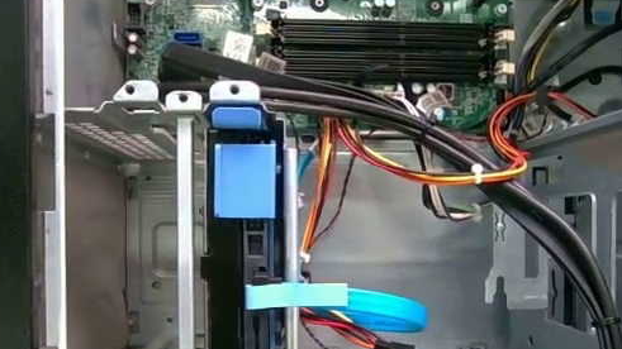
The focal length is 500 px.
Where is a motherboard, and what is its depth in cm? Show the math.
Location: (389, 5)
Edge pixels: (126, 26), (492, 26)
Size in the image = 492 - 126 = 366 px
Physical size ~ 22.8 cm
Depth = focal length * physical size / size in the image = 500 * 22.8 / 366 = 31.1 cm
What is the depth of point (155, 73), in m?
0.31
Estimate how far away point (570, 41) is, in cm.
33.5
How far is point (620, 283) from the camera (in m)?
0.22
